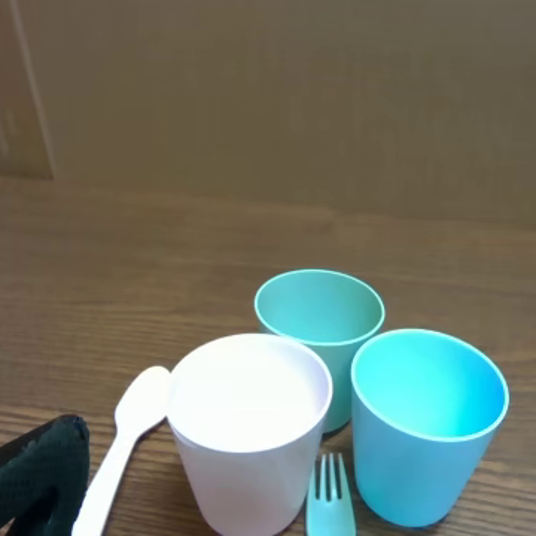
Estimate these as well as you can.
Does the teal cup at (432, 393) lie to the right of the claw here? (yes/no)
yes
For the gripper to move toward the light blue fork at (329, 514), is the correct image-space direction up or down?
down
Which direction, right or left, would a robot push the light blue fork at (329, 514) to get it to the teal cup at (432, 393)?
right
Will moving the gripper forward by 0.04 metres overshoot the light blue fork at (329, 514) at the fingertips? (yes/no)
no
